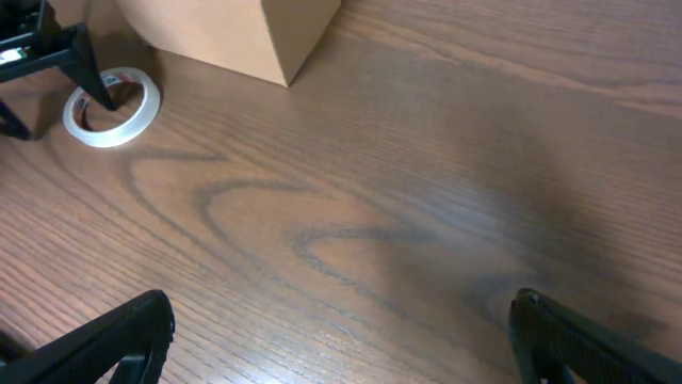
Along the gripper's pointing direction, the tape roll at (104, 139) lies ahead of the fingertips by 25 cm.
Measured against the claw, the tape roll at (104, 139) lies left.
